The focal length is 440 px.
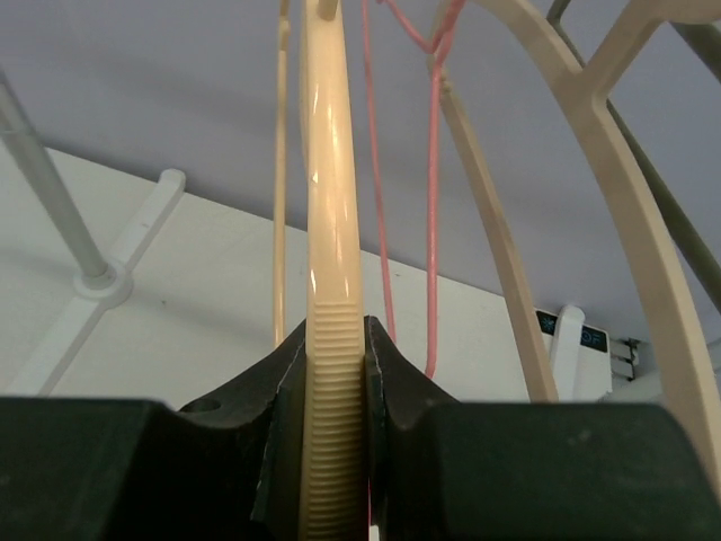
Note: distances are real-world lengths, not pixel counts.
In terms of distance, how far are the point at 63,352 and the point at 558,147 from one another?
56.3 cm

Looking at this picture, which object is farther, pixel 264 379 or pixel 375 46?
pixel 375 46

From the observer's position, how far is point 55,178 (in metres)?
0.37

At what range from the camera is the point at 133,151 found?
606 mm

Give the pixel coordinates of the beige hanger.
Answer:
(330, 192)

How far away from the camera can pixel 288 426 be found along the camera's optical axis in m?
0.08

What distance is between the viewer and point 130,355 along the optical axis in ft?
1.63

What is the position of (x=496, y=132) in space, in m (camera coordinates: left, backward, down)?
(-0.140, -0.454, -0.150)

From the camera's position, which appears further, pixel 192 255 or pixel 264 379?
pixel 192 255

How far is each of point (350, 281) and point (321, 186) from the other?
27mm

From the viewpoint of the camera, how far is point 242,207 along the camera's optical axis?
643 mm

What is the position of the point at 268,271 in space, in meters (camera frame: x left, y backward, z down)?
(0.123, -0.588, -0.008)

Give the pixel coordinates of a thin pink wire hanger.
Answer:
(434,169)

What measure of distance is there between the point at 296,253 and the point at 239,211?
106mm

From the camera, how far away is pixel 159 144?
58.5 cm

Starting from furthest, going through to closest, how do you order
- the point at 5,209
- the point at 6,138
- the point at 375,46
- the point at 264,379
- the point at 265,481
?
the point at 5,209, the point at 375,46, the point at 6,138, the point at 264,379, the point at 265,481

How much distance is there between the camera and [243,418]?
0.213 feet

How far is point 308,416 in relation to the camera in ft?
0.33

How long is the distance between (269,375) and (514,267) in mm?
195
